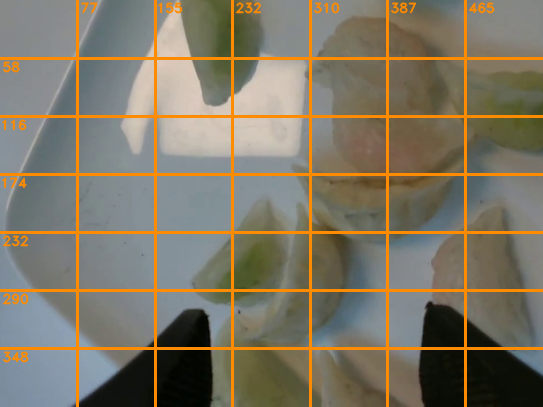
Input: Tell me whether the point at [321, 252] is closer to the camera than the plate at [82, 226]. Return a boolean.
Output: true
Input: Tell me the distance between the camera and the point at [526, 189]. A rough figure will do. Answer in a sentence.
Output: I'd estimate 171 mm.
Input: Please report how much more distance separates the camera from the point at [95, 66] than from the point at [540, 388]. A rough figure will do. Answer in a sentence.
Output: It's 153 mm deeper.
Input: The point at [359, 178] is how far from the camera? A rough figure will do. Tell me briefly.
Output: Close to 185 mm.
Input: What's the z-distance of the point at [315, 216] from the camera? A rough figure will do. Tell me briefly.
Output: Depth: 193 mm.
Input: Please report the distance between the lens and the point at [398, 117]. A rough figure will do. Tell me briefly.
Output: Close to 179 mm.
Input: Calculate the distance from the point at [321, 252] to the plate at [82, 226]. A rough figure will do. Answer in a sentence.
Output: I get 115 mm.
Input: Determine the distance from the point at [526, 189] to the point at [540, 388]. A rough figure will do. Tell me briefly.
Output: Estimated: 113 mm.
